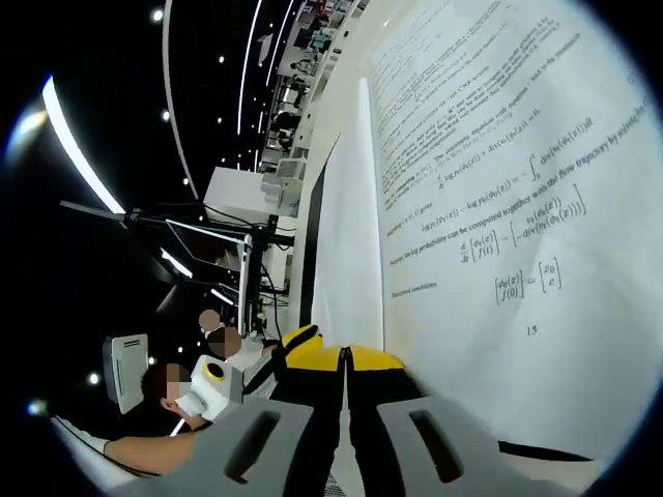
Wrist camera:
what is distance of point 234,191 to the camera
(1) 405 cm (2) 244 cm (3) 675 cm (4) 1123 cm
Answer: 1
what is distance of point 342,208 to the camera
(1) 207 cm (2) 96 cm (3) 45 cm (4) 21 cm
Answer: 4
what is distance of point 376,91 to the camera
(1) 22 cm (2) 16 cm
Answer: 2
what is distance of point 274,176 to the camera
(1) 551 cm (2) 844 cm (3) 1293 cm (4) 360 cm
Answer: 4
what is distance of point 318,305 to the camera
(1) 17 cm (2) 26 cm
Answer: 2
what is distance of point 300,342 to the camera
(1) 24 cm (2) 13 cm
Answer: 1
